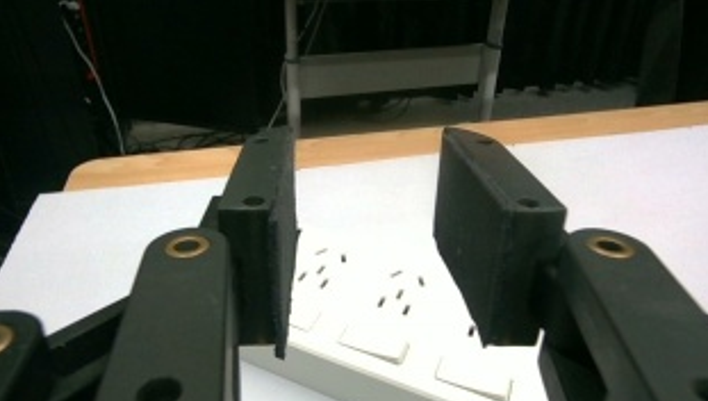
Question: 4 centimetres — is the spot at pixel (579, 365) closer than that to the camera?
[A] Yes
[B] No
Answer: [B] No

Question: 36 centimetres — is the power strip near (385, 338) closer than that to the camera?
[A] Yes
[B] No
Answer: [A] Yes

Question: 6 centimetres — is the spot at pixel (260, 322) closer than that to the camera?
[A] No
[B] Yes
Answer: [A] No

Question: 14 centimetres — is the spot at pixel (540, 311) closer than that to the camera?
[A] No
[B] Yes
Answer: [B] Yes

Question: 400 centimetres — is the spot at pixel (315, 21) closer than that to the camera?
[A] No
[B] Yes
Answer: [B] Yes

